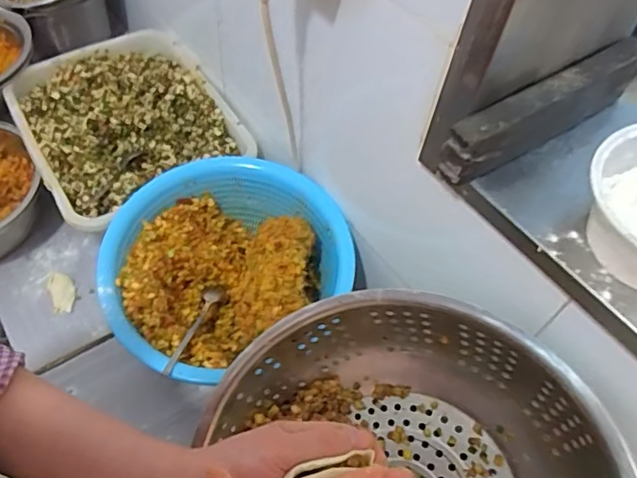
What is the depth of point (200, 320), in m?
0.675
